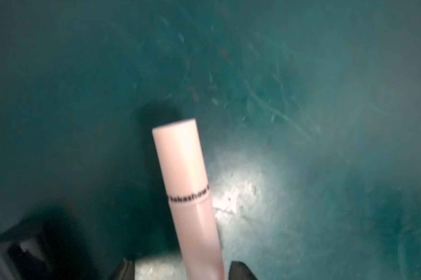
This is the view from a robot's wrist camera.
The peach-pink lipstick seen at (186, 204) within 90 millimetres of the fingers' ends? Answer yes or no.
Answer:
Yes
